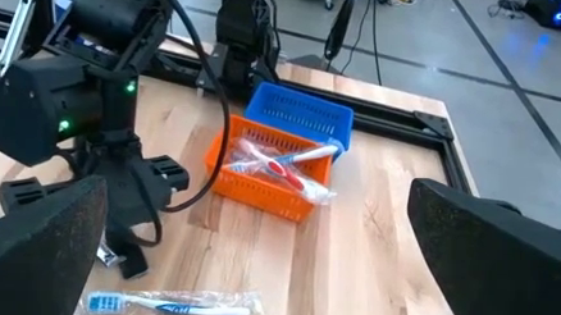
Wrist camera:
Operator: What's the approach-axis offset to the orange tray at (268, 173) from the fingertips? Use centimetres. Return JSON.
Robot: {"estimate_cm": 37.7}
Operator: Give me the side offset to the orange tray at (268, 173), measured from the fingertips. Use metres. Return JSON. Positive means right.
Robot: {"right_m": 0.049}
